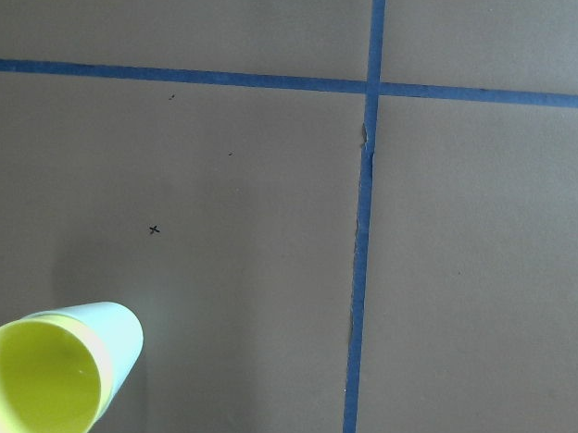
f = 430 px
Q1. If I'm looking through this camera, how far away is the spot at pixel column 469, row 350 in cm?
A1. 33.8 cm

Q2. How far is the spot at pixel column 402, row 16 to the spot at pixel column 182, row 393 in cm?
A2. 34.5 cm

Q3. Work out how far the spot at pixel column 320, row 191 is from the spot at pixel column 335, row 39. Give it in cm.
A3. 12.1 cm

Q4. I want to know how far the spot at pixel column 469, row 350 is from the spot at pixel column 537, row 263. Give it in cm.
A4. 8.8 cm

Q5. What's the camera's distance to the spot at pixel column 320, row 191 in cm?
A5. 33.8 cm

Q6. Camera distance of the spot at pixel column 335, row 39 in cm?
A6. 33.7 cm

